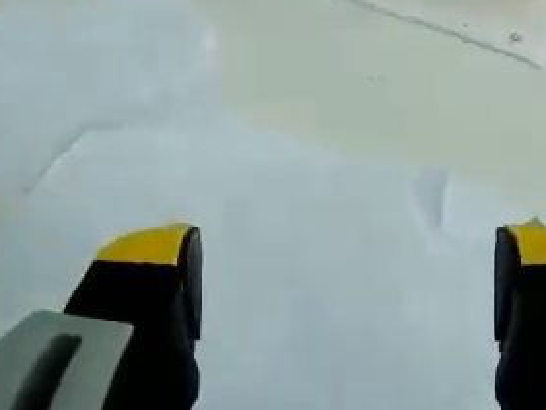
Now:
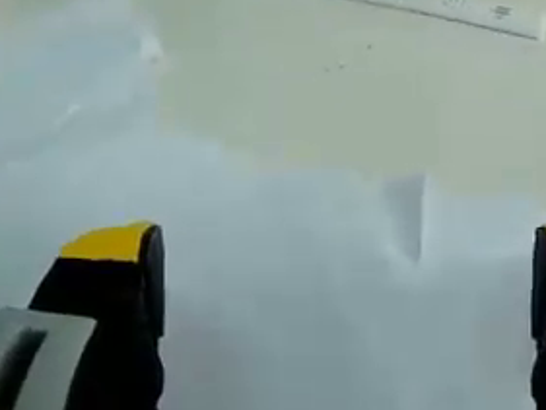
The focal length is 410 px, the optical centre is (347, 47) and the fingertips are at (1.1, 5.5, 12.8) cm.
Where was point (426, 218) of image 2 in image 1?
[446, 213]
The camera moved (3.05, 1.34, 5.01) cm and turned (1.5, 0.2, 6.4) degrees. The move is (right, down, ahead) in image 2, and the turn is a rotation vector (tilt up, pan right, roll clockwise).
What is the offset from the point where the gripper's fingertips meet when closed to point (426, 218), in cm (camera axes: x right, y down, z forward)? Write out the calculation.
In image 1: (446, 213)
Lens distortion: too large to triangulate
Depth by eye ≈ 14.5 cm
Right of the camera ≈ 3.0 cm
Down from the camera ≈ 6.6 cm
From the fingertips = (right, down, depth) - fingertips = (3.0, 6.6, 14.5) - (1.1, 5.5, 12.8) = (1.9, 1.1, 1.7) cm
Would the fingertips close on that exact spot? no
